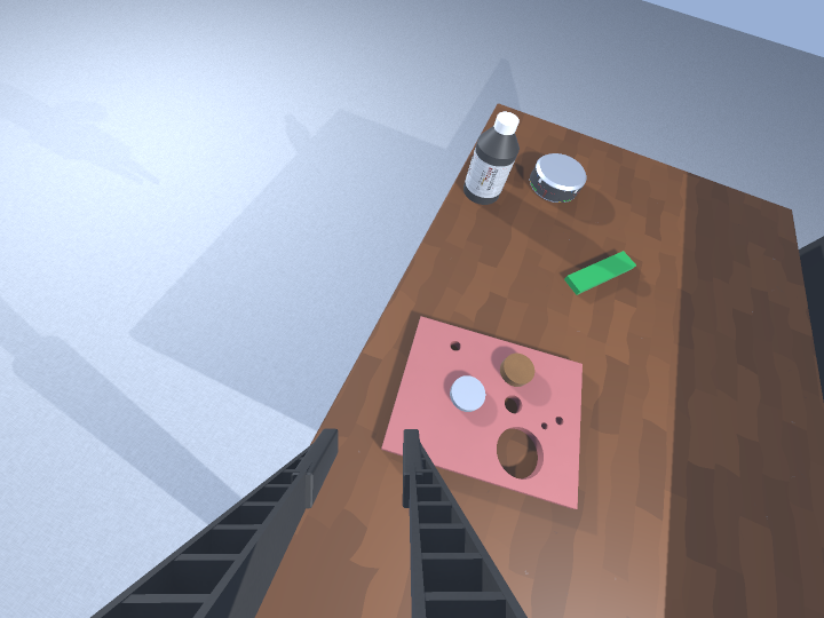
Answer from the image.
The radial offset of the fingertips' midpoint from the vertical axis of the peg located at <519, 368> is 7.6 inches.
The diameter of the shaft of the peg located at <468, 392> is 1.5 inches.
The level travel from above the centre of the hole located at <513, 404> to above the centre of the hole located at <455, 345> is 3.7 inches.
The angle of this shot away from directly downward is 27°.
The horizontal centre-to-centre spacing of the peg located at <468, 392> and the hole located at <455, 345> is 2.4 inches.
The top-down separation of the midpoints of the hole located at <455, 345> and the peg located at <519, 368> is 3.0 inches.
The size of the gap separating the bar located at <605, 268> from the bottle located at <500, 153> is 6.6 inches.
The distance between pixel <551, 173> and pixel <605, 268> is 7.0 inches.
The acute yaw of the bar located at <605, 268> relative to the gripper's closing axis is 27°.
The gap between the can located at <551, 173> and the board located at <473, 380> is 11.0 inches.
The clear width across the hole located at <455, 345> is 0.5 inches.
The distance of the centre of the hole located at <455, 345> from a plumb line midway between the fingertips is 6.3 inches.
